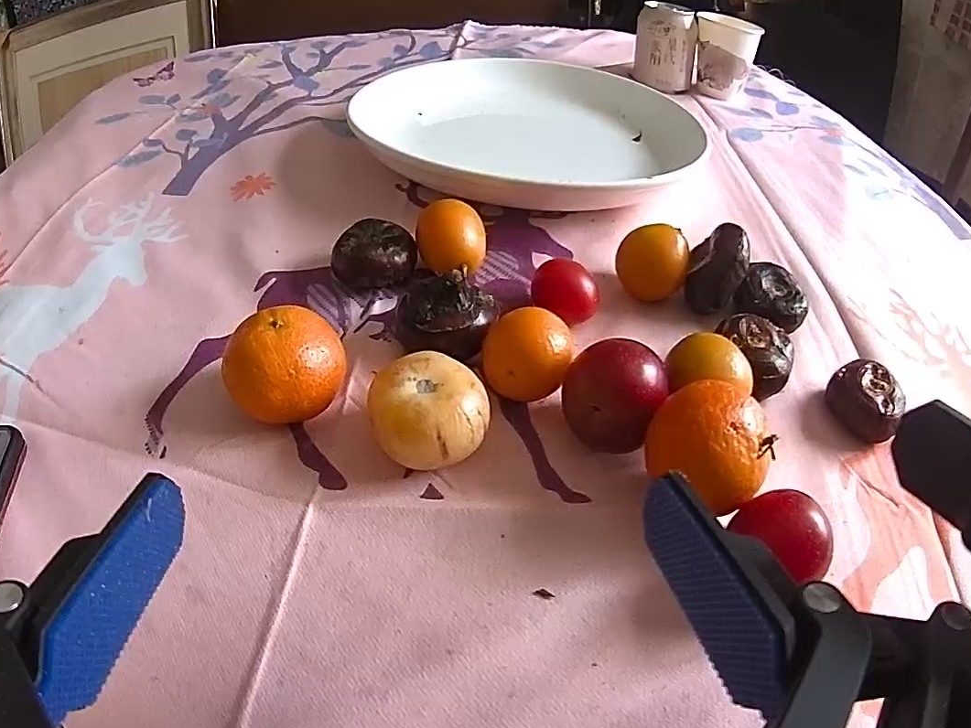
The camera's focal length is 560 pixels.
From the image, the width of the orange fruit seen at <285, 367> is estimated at 4.6 cm.
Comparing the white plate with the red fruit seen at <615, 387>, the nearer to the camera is the red fruit.
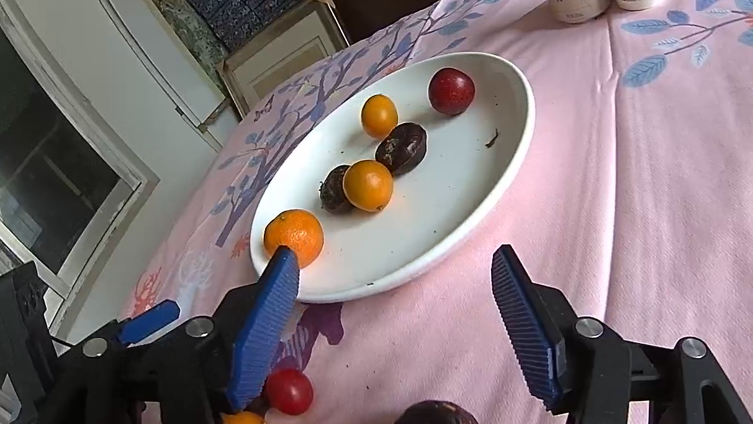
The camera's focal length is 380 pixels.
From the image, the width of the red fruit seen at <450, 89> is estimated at 3.7 cm.
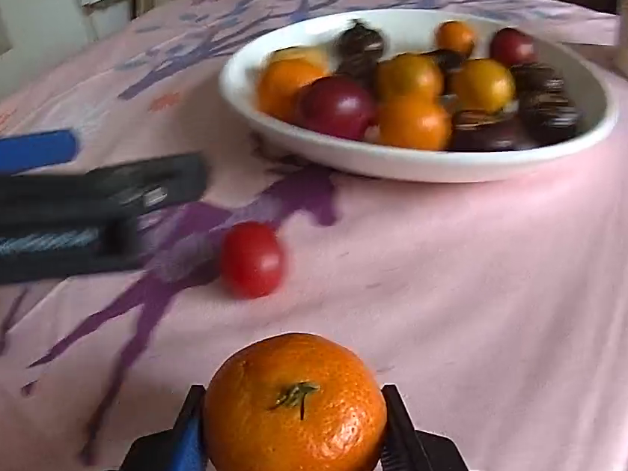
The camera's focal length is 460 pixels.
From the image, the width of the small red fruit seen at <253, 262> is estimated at 2.7 cm.
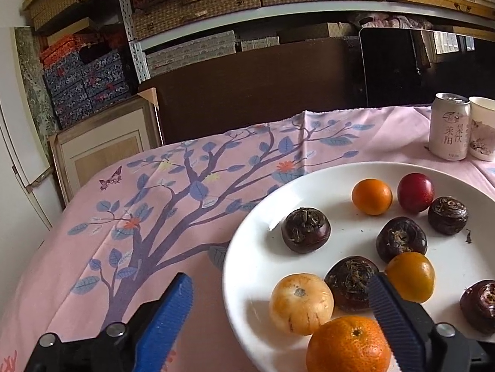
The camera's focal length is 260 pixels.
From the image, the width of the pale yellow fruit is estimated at 3.9 cm.
